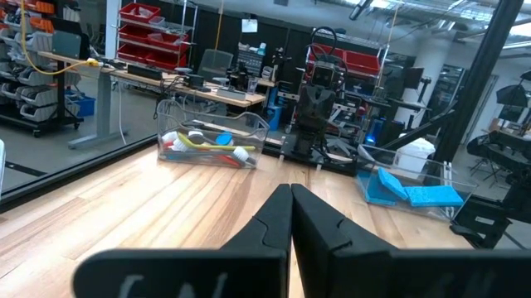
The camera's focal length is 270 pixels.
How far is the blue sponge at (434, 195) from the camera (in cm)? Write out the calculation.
Actual span ~ 10.9 cm
Edges: (409, 197), (459, 195)
Span in pixels = sqrt((459 - 409)**2 + (197 - 195)**2) = 50 px
Distance = focal length * actual span / span in pixels = 270 * 10.9 / 50 = 58.9 cm
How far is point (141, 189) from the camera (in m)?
0.462
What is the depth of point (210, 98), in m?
1.948
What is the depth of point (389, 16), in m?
4.604
